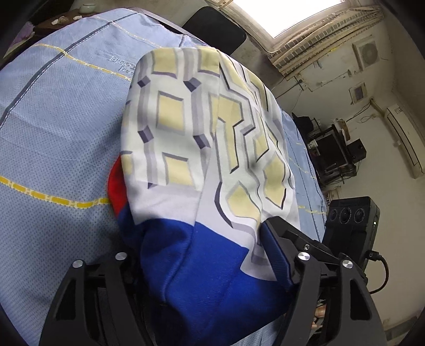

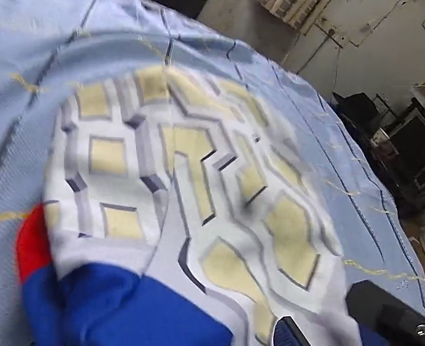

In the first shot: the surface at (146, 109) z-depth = 8 cm
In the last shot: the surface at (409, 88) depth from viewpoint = 163 cm
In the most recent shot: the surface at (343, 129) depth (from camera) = 78 cm
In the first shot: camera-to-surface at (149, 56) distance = 8 cm
